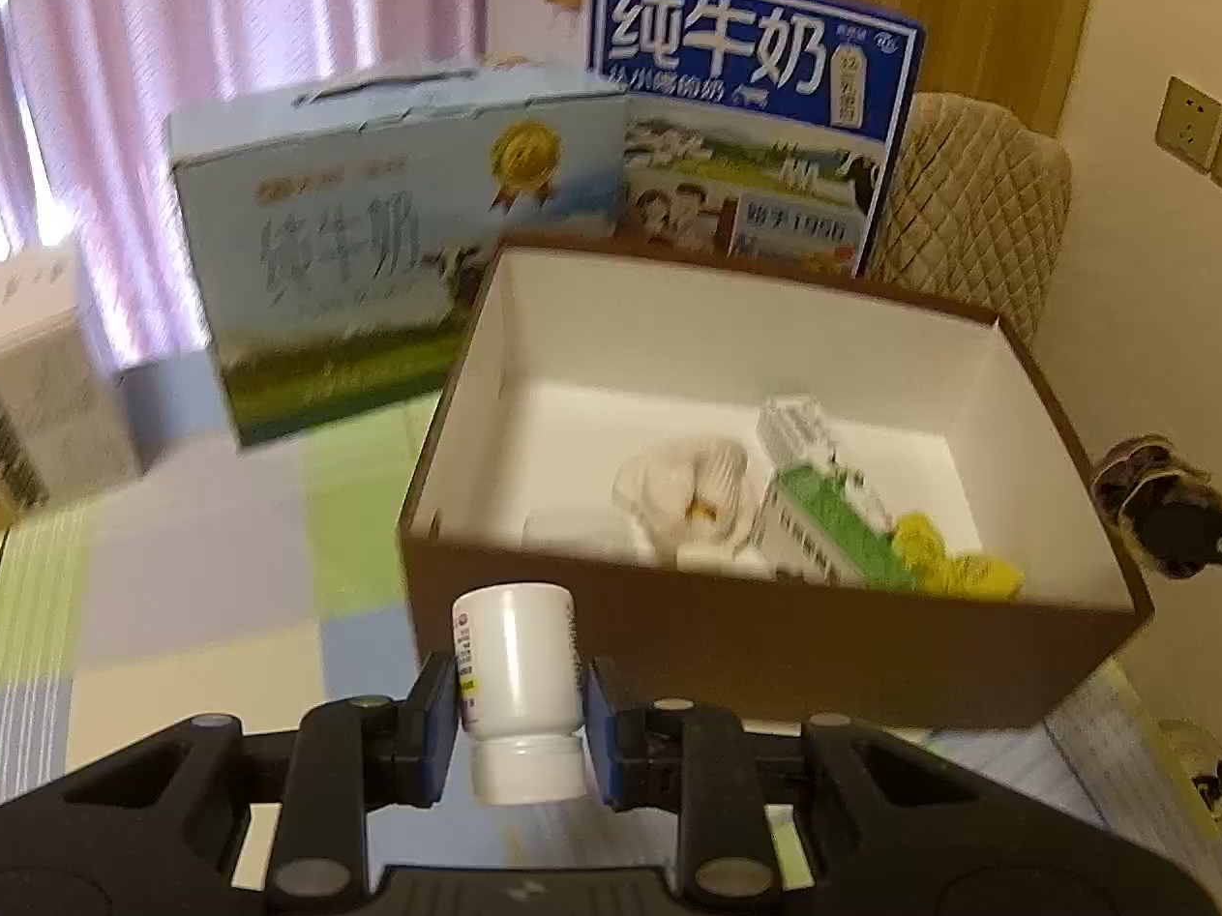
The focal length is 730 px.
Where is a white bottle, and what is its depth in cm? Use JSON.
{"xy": [516, 642], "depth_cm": 14.5}
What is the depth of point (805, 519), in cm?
35.3
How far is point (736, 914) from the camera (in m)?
0.057
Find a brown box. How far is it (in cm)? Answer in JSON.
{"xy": [596, 350], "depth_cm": 47.4}
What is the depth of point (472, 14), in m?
1.061
